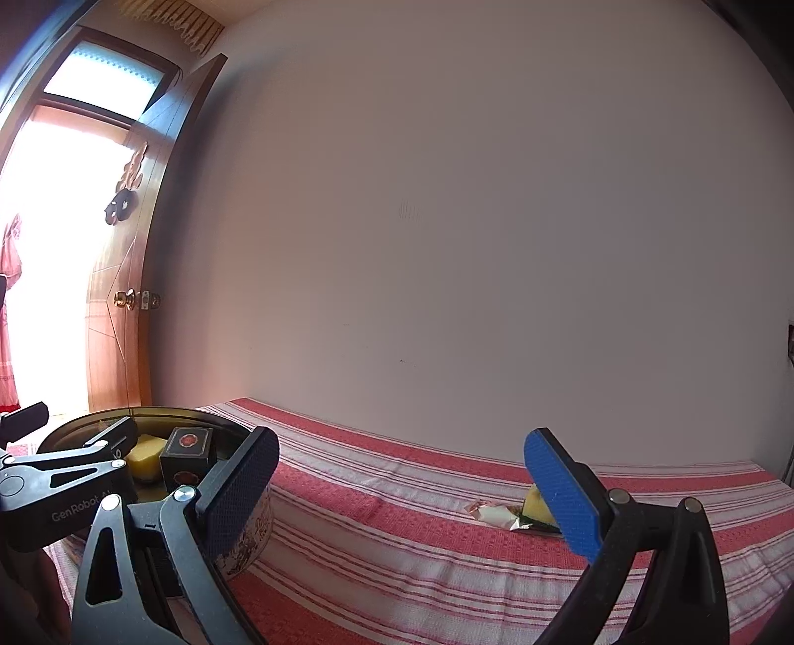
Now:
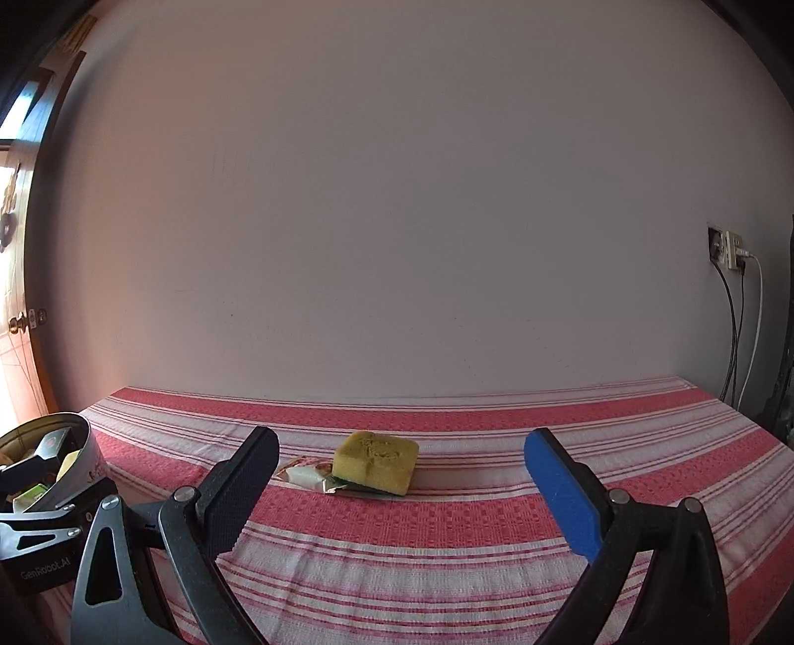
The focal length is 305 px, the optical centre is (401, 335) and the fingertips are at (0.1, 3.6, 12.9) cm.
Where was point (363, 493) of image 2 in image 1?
[541, 531]
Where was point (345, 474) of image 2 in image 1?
[535, 514]
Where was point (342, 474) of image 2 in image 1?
[533, 514]
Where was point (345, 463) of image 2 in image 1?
[537, 504]
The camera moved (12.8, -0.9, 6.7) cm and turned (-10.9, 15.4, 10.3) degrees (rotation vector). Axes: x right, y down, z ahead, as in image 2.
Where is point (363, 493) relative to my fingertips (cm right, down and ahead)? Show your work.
Same point in image 1: (541, 531)
Lens distortion: too large to triangulate
Depth by eye ≈ 22.9 cm
Right of the camera ≈ -3.2 cm
Down from the camera ≈ 13.2 cm
Offset = (right, down, depth) − fingertips = (-3.2, 13.2, 22.9) − (0.1, 3.6, 12.9) = (-3.3, 9.6, 10.0) cm
If I closed now, would that point be between the fingertips? no
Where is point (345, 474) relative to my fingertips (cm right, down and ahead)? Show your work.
Same point in image 1: (535, 514)
Lens distortion: too large to triangulate
Depth by eye ≈ 22.9 cm
Right of the camera ≈ -4.6 cm
Down from the camera ≈ 11.4 cm
Offset = (right, down, depth) − fingertips = (-4.6, 11.4, 22.9) − (0.1, 3.6, 12.9) = (-4.7, 7.8, 10.0) cm
If I closed now, would that point be between the fingertips? no
